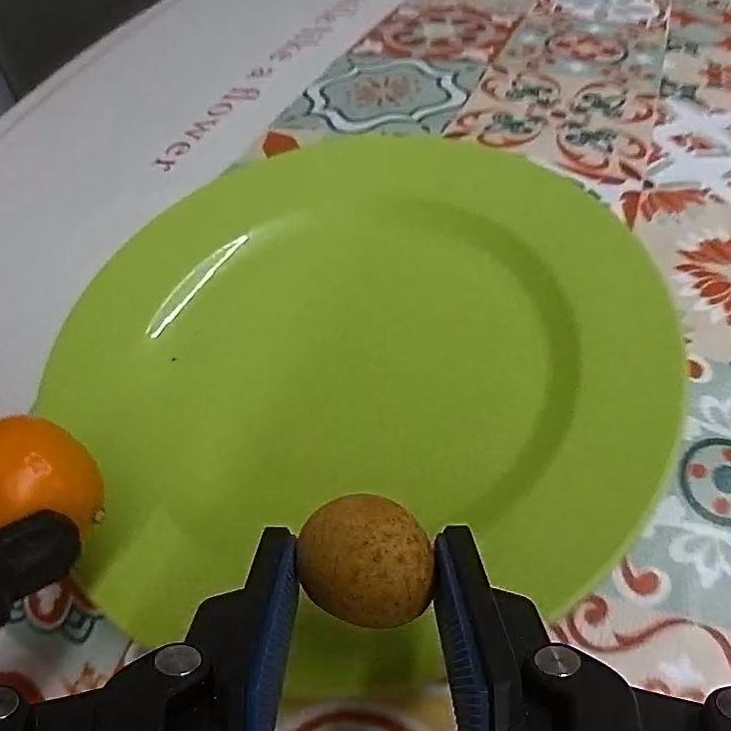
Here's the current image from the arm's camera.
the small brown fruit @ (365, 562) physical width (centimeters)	2.5
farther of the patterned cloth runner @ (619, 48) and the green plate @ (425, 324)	patterned cloth runner
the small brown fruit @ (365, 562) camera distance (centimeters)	10.8
